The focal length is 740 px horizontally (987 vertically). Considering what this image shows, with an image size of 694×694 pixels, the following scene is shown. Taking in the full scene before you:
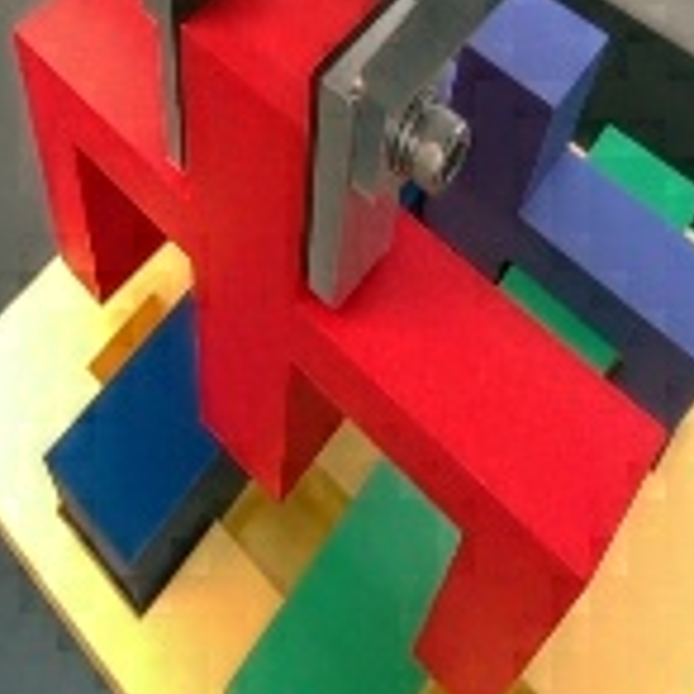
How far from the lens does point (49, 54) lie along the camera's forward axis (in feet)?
0.554

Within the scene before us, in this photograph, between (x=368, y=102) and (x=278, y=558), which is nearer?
(x=368, y=102)

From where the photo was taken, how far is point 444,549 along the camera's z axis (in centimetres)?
20.7

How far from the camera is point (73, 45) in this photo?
0.560 feet

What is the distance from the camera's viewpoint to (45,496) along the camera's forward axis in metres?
0.227

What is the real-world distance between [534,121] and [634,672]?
0.122 metres

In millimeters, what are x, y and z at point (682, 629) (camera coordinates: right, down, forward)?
(97, 63, 234)

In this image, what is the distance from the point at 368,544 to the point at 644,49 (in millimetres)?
235

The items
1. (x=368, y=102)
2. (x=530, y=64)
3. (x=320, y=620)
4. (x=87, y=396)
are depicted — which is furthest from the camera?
(x=87, y=396)

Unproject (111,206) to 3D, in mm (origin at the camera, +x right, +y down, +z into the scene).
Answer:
(-66, -30, 201)

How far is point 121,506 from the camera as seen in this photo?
20.1 centimetres

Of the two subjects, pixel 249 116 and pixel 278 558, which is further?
pixel 278 558

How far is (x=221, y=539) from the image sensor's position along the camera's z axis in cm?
22.9

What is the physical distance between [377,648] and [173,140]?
0.360ft

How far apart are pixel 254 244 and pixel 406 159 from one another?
0.040 meters

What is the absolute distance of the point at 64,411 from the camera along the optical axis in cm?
24.0

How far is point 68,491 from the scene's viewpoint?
0.665 ft

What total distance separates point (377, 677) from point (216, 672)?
0.168 ft

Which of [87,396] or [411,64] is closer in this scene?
[411,64]

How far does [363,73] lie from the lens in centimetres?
11.0

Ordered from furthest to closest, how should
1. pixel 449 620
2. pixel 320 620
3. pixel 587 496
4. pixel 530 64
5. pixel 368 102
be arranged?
1. pixel 530 64
2. pixel 320 620
3. pixel 449 620
4. pixel 587 496
5. pixel 368 102

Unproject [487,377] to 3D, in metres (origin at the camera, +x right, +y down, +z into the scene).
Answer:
(0.025, 0.004, 0.142)

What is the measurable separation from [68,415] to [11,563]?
0.065 meters
